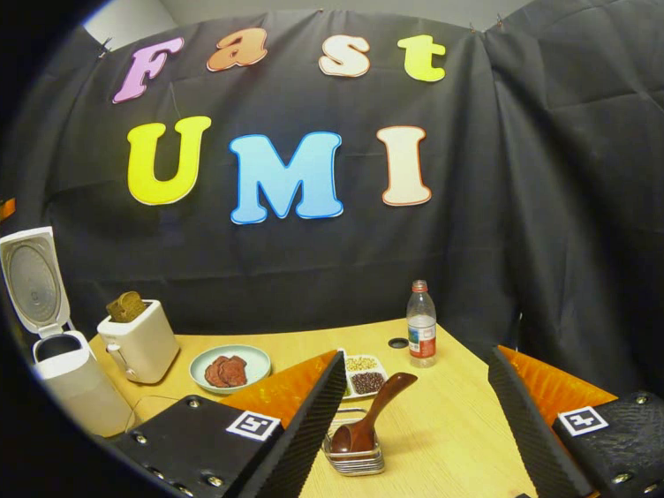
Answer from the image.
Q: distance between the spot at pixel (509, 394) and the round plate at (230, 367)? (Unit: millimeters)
646
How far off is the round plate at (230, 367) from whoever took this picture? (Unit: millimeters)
592
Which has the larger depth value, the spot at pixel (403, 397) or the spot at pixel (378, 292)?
spot at pixel (378, 292)
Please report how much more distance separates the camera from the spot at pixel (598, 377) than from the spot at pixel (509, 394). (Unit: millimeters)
357
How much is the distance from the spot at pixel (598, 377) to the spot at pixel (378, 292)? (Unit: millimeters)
777
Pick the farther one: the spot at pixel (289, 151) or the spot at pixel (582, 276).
spot at pixel (289, 151)
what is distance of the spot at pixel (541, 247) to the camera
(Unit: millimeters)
659
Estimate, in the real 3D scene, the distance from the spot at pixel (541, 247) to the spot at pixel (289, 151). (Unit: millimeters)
853
